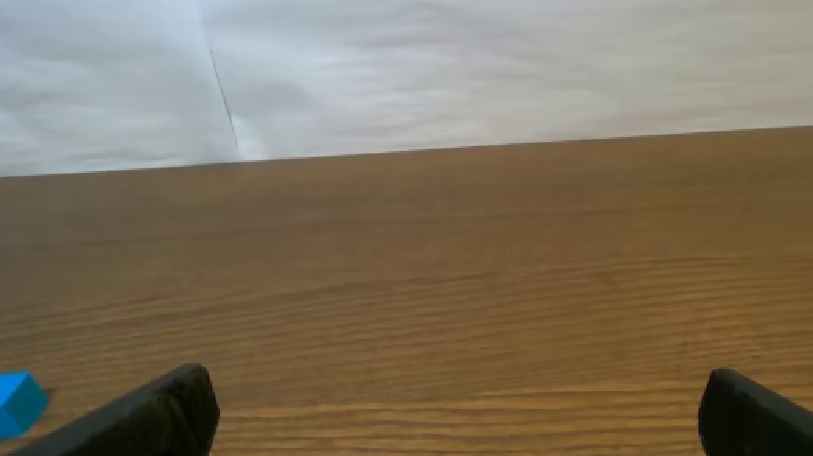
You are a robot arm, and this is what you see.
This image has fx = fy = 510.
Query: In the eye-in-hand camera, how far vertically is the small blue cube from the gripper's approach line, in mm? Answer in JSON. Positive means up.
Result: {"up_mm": -150}
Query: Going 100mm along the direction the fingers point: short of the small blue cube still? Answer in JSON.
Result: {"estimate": true}
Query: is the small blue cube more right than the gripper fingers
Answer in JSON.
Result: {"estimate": false}
